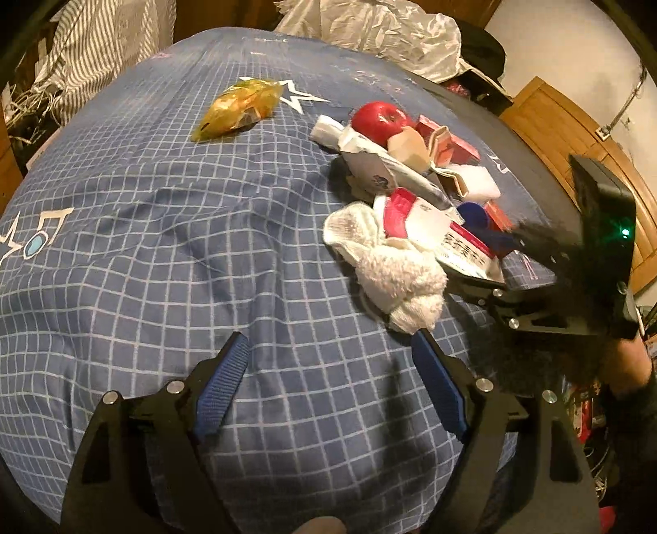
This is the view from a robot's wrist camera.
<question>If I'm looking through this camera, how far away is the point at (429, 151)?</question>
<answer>approximately 20.4 cm</answer>
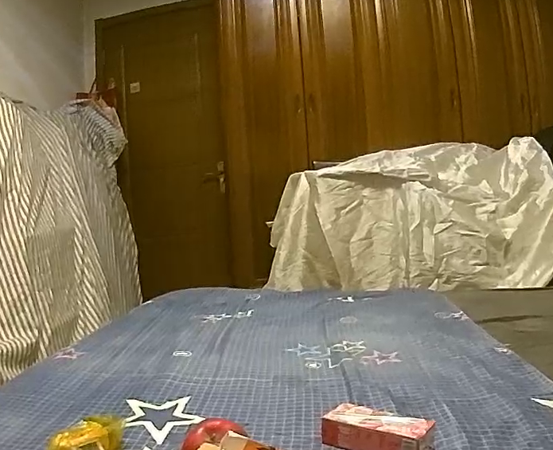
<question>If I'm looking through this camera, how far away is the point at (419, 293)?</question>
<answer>approximately 130.4 cm</answer>
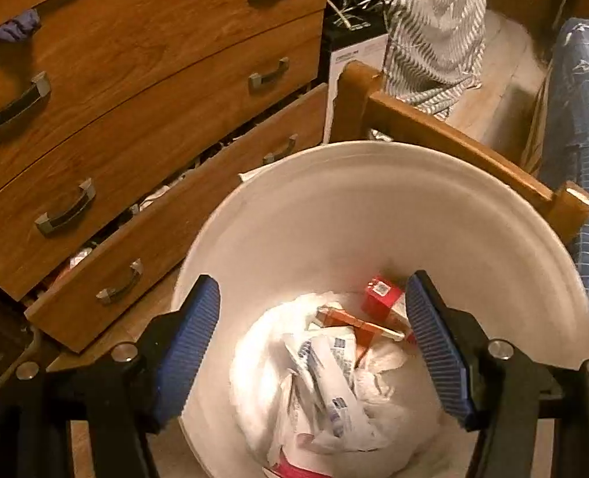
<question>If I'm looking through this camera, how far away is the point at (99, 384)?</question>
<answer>approximately 6.6 cm</answer>
